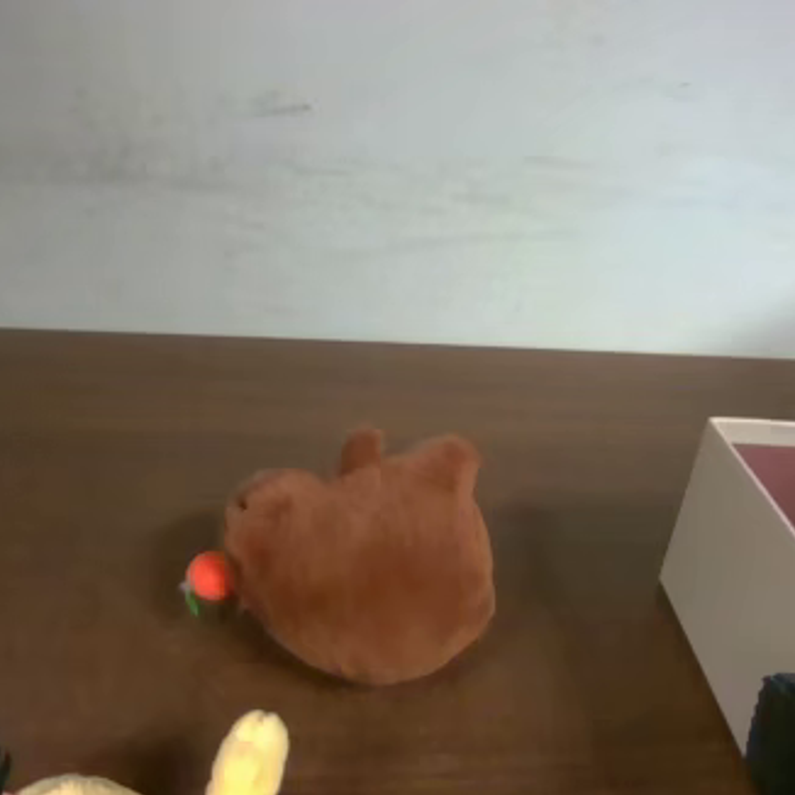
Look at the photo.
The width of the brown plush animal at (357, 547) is 0.097 metres.
